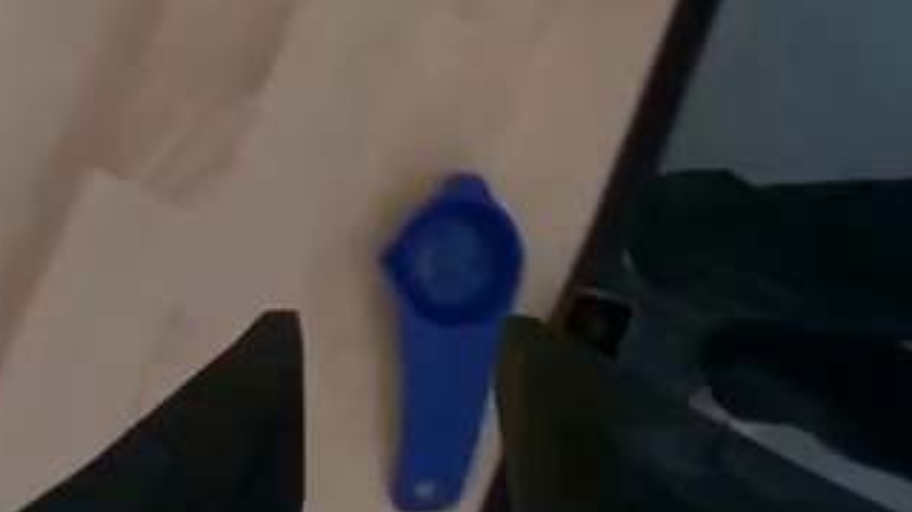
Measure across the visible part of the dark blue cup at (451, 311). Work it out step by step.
Actual size ~ 13.2 cm
Endpoints: (451, 178), (451, 507)
Size in pixels = 507 - 178 = 329 px
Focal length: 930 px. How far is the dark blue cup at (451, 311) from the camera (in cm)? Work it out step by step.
Distance from the camera = focal length * actual size / size in pixels = 930 * 13.2 / 329 = 37.3 cm
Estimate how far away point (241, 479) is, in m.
0.065
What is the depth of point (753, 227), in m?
1.031
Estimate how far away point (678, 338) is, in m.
1.285
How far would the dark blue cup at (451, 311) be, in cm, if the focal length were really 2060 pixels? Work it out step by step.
Distance from the camera = focal length * actual size / size in pixels = 2060 * 13.2 / 329 = 82.7 cm
